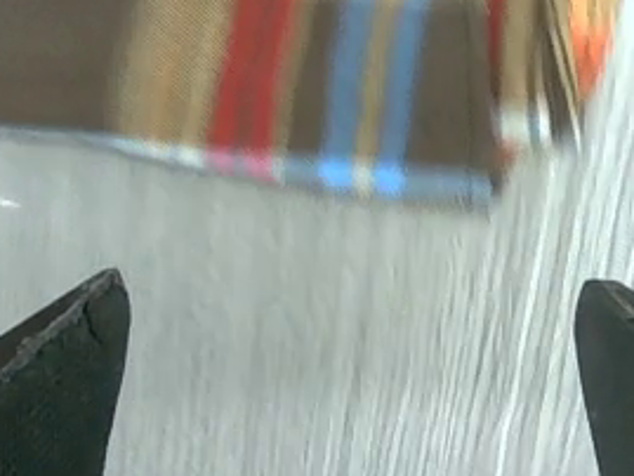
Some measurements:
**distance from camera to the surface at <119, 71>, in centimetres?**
23.3 centimetres

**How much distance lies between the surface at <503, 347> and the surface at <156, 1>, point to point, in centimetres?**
13.0 centimetres

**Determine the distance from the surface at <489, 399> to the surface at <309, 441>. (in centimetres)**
5.2 centimetres

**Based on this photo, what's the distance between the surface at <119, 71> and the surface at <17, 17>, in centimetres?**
2.7 centimetres

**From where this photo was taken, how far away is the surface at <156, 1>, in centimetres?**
23.0 centimetres

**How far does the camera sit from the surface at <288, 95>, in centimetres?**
23.0 centimetres

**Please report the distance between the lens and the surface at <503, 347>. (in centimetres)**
25.5 centimetres

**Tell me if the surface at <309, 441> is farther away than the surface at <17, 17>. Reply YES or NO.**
YES

